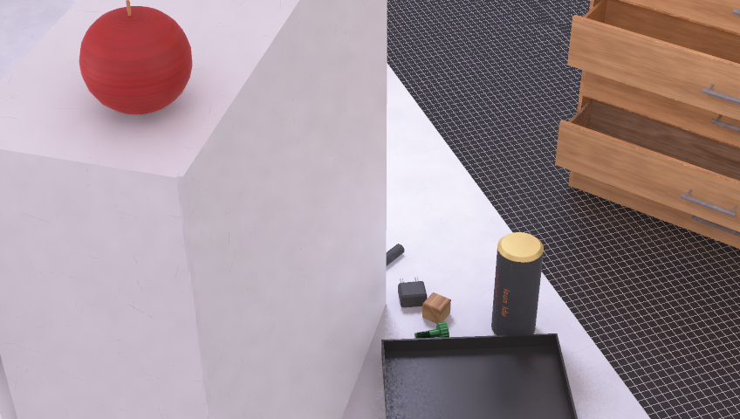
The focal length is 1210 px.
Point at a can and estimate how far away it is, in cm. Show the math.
Position in the image: (517, 284)
Endpoints: (513, 334), (521, 232)
Span in the image = √((521 - 513)² + (334 - 232)²) = 102 px
Actual span ≈ 12.7 cm
Distance from the camera = focal length · actual span / span in the image = 1210 · 12.7 / 102 = 150.7 cm
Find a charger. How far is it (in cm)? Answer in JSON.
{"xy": [412, 293], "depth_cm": 149.4}
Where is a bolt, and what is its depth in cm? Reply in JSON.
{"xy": [435, 333], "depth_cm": 144.7}
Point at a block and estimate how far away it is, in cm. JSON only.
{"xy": [436, 308], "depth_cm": 146.7}
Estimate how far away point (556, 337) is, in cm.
143.2
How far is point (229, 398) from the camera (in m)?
0.940
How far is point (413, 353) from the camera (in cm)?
143.7
